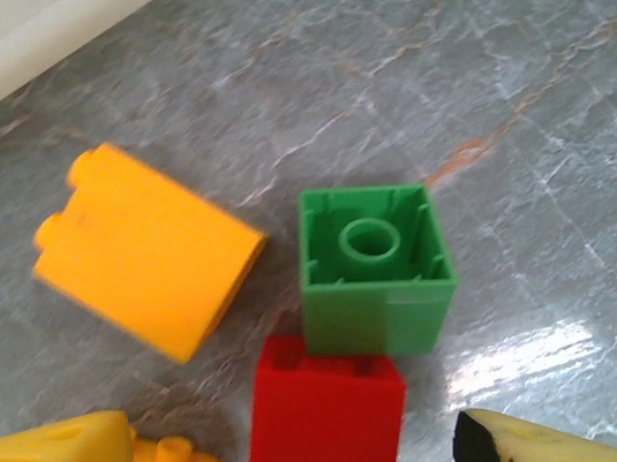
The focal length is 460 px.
(1) If the goal is alignment with the orange lego brick seen at x=144, y=254, is the correct sideways move for the gripper right or left?
Solution: Left.
(2) is the gripper right of the green brick seen at x=398, y=292? Answer yes or no.
Solution: No.
(3) Which vertical direction in the image takes the gripper away from the orange lego brick seen at x=144, y=254, down or up?
Solution: Down.
